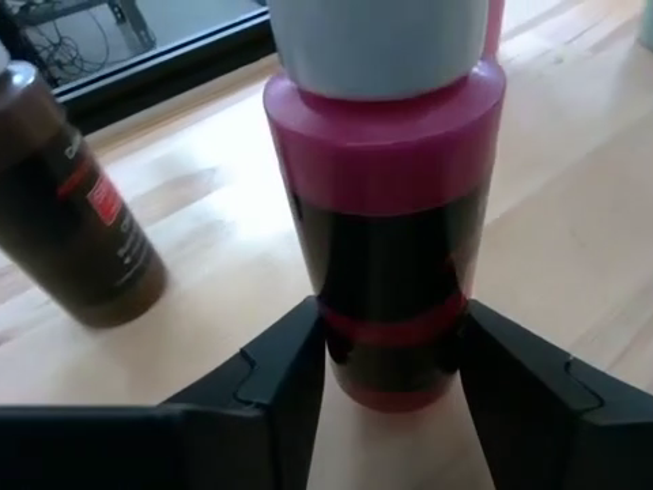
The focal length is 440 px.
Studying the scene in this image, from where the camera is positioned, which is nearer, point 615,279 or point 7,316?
point 615,279

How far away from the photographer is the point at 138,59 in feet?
0.85

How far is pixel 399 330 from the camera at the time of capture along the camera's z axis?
78 millimetres

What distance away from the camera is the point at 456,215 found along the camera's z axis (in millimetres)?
62

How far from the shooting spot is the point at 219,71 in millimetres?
275

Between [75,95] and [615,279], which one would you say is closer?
[615,279]

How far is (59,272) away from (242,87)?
17.0 cm

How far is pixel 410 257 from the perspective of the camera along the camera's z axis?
0.07 metres

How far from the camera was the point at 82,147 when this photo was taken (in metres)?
0.13

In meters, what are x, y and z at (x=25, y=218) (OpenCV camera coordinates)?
(-0.079, -0.007, 0.119)

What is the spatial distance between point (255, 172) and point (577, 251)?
13.9 cm

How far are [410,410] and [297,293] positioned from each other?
6.5 cm

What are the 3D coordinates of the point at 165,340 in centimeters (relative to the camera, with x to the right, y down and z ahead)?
(-5.2, 3.1, 14.6)

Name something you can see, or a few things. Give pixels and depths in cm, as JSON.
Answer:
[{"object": "brown bottle", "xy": [48, 204], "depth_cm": 12.1}]

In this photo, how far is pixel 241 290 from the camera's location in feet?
0.51

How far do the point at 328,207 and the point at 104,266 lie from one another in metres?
0.11

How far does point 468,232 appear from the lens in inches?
2.62

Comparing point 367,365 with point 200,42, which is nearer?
point 367,365
